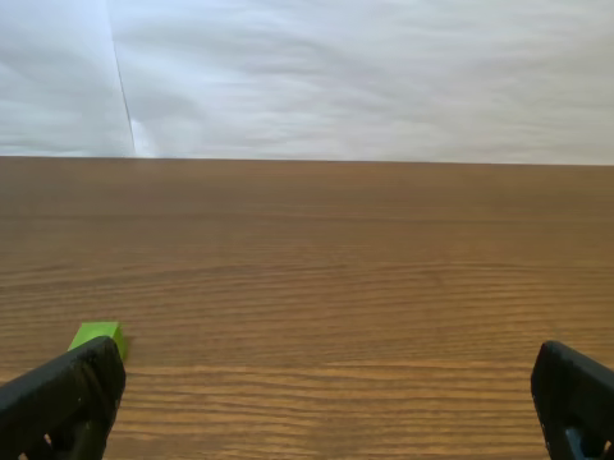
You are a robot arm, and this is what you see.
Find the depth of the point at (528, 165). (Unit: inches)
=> 24.8 in
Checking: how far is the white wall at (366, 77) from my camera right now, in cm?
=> 56.7 cm
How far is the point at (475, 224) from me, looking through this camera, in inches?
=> 18.9 in
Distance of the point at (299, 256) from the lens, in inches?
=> 16.7 in
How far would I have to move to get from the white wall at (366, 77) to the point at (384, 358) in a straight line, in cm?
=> 39.8 cm
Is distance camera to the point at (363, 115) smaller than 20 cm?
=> nope
